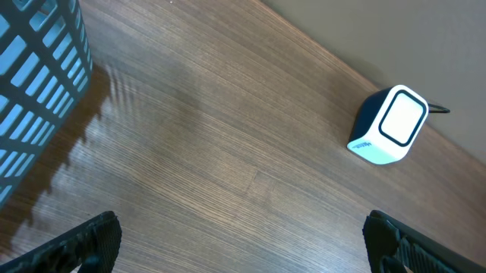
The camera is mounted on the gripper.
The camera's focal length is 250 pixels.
### side-to-side offset of the blue-grey slatted basket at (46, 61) from fingertips
Close to 163 mm to the left.

### What distance is the blue-grey slatted basket from the camera at?
Looks like 202 mm.

### Which way, up or down in the wrist camera picture, should the jaws move so they point straight at the blue-grey slatted basket?
Up, as the camera sees it.

